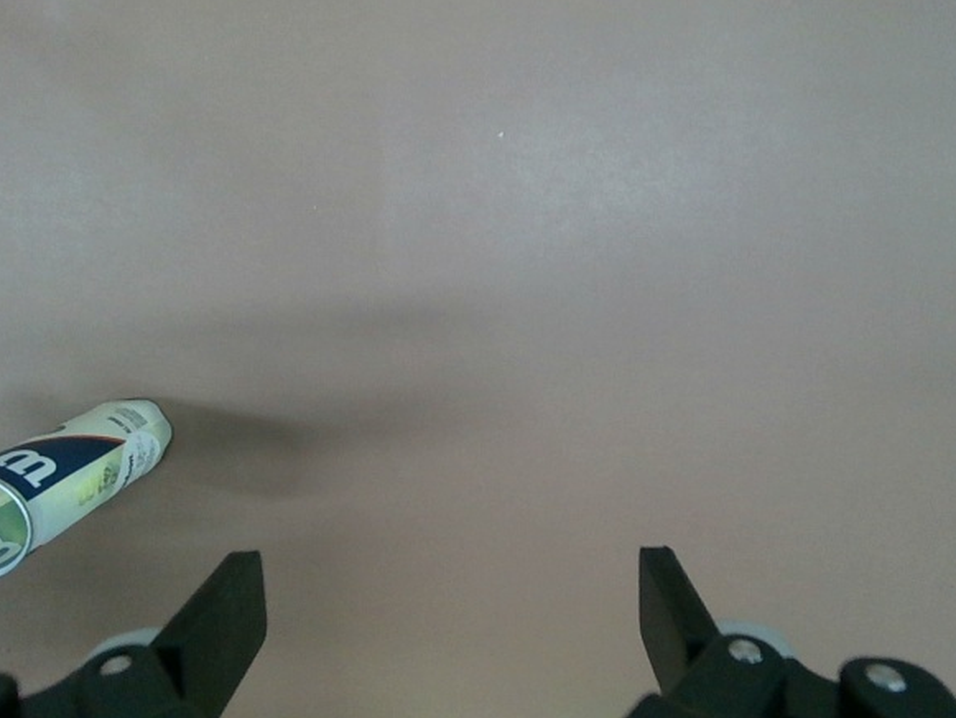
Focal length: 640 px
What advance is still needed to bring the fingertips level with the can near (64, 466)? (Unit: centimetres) 30.2 centimetres.
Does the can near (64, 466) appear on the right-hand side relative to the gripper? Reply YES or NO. NO.
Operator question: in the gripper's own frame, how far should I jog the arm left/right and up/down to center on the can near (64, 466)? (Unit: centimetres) 30.6 centimetres left, 8.0 centimetres down.
